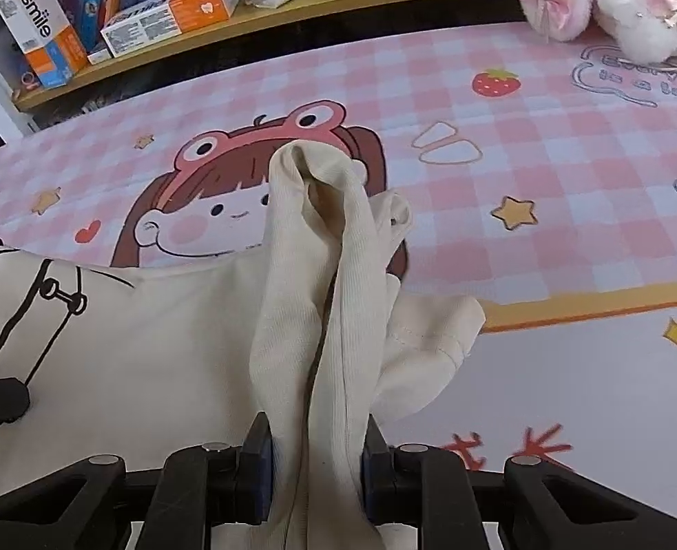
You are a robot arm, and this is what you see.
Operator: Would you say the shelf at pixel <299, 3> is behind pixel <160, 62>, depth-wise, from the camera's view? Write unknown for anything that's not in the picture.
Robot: No
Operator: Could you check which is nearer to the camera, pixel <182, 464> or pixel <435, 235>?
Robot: Pixel <182, 464>
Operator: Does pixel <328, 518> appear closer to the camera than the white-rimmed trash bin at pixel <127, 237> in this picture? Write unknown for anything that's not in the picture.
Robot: unknown
